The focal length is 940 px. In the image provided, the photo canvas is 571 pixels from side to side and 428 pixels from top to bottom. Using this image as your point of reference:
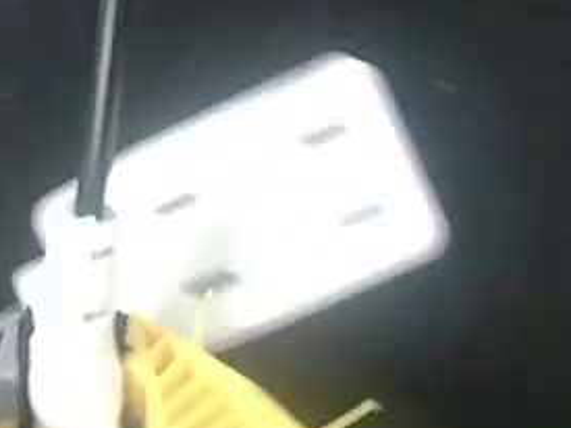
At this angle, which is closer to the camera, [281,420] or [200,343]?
[281,420]

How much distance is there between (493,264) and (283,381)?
38 mm

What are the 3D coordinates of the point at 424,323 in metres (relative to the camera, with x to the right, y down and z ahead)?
(0.022, 0.017, 0.157)

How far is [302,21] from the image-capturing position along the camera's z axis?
15.4 centimetres

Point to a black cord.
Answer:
(106, 82)

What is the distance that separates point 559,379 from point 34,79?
0.317ft

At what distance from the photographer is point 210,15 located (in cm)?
15.2

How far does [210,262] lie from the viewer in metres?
0.148

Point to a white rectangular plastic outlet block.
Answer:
(287,196)

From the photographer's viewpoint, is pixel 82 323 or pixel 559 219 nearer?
pixel 82 323

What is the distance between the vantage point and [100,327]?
0.118 metres

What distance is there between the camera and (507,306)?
15.8cm

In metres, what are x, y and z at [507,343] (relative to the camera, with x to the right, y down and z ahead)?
(0.035, 0.021, 0.158)

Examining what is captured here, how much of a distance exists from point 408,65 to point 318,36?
1.5 centimetres

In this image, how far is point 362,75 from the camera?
150 millimetres

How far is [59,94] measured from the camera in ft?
0.491

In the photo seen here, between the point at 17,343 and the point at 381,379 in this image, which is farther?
the point at 381,379

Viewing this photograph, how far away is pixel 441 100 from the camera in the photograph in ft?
0.514

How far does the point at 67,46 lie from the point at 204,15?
0.023m
